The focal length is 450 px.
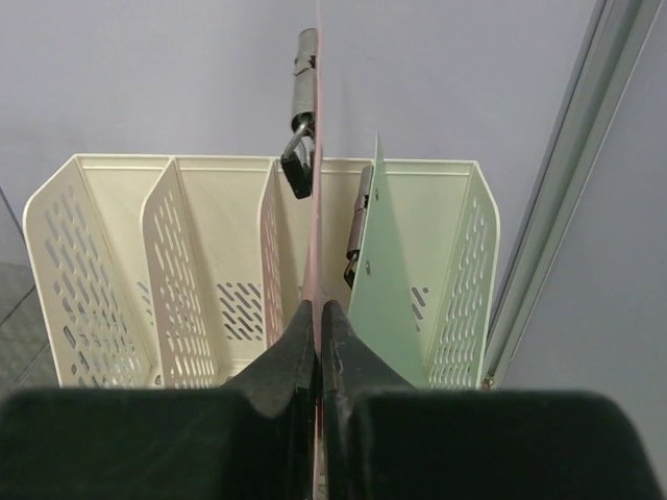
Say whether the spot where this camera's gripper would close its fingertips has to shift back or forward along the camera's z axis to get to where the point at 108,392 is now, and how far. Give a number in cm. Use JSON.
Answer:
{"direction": "back", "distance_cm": 11.6}

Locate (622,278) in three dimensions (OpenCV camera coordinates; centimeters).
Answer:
(20.8, 2.1, 32.6)

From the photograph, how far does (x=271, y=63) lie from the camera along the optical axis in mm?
380

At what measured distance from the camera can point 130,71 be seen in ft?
1.294

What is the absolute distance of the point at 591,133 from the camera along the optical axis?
0.368m

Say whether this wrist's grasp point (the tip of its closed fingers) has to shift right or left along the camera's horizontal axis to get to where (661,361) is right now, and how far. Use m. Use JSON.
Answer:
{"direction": "right", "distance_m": 0.206}

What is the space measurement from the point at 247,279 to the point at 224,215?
75 mm

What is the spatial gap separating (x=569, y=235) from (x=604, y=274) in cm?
7.1

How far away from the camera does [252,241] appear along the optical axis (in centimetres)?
40.5

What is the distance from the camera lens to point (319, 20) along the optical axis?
35.4 centimetres

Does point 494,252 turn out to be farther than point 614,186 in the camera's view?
No

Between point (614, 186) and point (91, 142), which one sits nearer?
point (614, 186)

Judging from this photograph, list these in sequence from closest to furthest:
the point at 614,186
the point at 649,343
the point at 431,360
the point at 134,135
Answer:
1. the point at 649,343
2. the point at 614,186
3. the point at 134,135
4. the point at 431,360

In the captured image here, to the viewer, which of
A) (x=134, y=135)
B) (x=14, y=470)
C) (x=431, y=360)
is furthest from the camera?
(x=431, y=360)

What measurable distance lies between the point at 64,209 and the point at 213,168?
117 millimetres

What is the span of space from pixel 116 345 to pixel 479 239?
1.129 ft

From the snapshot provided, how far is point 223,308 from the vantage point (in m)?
0.459

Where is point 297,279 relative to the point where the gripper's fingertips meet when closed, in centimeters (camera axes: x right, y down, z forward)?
(-3.0, 0.8, 28.0)

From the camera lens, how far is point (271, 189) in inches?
13.82

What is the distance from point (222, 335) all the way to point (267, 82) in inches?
10.34

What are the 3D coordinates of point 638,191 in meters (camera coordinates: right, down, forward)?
(0.212, -0.041, 0.317)

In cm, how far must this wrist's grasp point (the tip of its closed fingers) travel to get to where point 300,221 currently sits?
24.5

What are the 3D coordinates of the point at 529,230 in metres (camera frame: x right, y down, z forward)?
(0.189, -0.018, 0.437)

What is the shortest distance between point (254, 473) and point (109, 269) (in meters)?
0.418

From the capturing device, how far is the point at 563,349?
0.408 metres

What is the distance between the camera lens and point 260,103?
40.2 cm

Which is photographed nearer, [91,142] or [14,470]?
[14,470]
